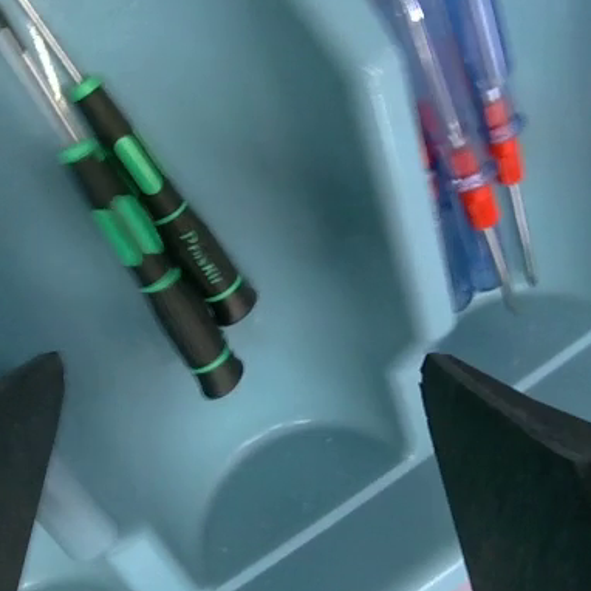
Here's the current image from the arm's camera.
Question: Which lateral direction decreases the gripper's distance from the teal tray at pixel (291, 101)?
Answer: Right

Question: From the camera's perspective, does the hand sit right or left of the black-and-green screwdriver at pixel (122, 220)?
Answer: Right

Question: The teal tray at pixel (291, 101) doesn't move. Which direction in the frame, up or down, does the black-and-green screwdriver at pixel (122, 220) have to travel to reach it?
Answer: Up

